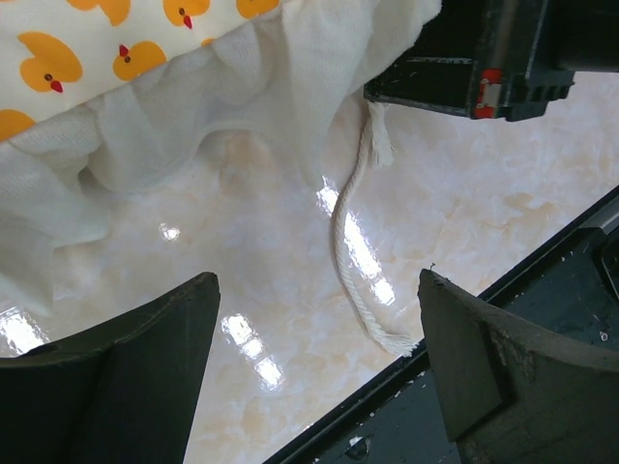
Question: what is distance of the point at x=534, y=170 to the camera
(Unit: centimeters)
Answer: 30.0 cm or so.

Question: For this image, determine the depth of the point at x=87, y=205. (Unit: centimeters)
Answer: Looks like 19.7 cm.

Question: Could you tell me how far apart the point at x=396, y=237 and the point at x=368, y=18 really are (centimeters)?
Answer: Roughly 15.8 cm in a straight line.

Question: Which object lies further away from the lens, the point at x=368, y=18 or the point at x=54, y=384?
Answer: The point at x=368, y=18 is the more distant one.

